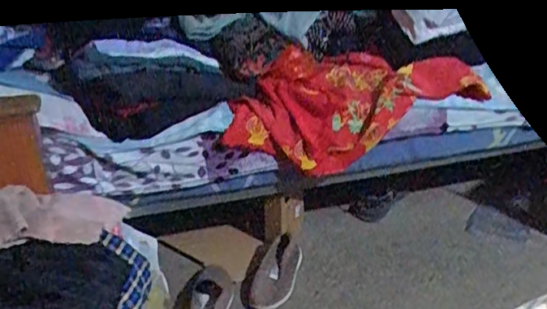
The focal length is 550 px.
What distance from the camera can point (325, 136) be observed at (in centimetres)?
129.2

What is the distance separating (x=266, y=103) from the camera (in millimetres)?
1300

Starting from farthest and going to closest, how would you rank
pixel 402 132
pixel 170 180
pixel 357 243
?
pixel 357 243
pixel 402 132
pixel 170 180

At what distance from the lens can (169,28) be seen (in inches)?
49.23

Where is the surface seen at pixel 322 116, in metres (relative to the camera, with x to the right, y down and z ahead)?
(0.116, -0.089, 1.299)

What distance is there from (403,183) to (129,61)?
842mm

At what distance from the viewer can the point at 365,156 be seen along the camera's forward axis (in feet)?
4.303

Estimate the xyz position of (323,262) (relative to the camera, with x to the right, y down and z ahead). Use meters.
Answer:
(0.124, 0.267, 1.366)

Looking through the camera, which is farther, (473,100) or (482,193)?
(482,193)

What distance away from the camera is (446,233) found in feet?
4.938

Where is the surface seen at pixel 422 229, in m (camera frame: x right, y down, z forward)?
(0.415, 0.209, 1.530)

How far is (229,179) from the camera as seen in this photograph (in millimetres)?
1223

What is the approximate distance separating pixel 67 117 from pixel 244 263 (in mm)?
588

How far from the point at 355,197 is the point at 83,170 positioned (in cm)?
68.3

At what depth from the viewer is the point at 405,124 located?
1.323 m

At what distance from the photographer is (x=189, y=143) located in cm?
119.0

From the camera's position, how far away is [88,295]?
0.651 meters

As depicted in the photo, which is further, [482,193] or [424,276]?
[482,193]

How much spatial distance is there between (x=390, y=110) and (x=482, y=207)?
1.606ft

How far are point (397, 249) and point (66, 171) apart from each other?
2.790 feet

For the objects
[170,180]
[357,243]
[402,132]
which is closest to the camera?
[170,180]

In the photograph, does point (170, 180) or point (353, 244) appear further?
point (353, 244)

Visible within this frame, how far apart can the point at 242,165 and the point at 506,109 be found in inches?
27.59
